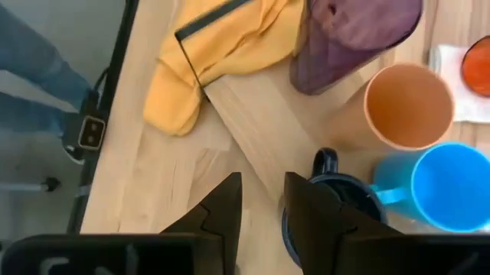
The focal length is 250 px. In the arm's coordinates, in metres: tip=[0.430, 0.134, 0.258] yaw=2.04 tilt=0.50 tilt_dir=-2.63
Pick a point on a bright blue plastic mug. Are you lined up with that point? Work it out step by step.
Bright blue plastic mug: pixel (431, 186)
Going straight down, the gripper lands at: (254, 177)
Gap right in the image ≈ 0.220 m
Gap up in the image ≈ -0.009 m
Image right, in the arm's axes = (cos(yaw), sin(yaw)) = (cos(2.04), sin(2.04)) = (-0.452, 0.892)
Image up, in the arm's axes = (-sin(yaw), cos(yaw)) = (-0.892, -0.452)
Move = gap right × image right + gap up × image up = 0.220 × (-0.452, 0.892) + (-0.009) × (-0.892, -0.452) = (-0.091, 0.200) m
Goal = tip + move = (0.430, 0.134) + (-0.091, 0.200) = (0.339, 0.334) m
Length of the move = √((-0.091)² + 0.200²) = 0.220 m
Lined up (within 0.02 m)? 0.220 ≥ 0.02, so no
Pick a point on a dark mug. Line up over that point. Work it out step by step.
Dark mug: pixel (354, 193)
Going straight down, the gripper lands at: (254, 177)
Gap right in the image ≈ 0.104 m
Gap up in the image ≈ -0.016 m
Image right, in the arm's axes = (cos(yaw), sin(yaw)) = (cos(2.04), sin(2.04)) = (-0.452, 0.892)
Image up, in the arm's axes = (-sin(yaw), cos(yaw)) = (-0.892, -0.452)
Move = gap right × image right + gap up × image up = 0.104 × (-0.452, 0.892) + (-0.016) × (-0.892, -0.452) = (-0.033, 0.100) m
Goal = tip + move = (0.430, 0.134) + (-0.033, 0.100) = (0.397, 0.234) m
Length of the move = √((-0.033)² + 0.100²) = 0.105 m
Lined up already (within 0.02 m)? 0.105 ≥ 0.02, so no
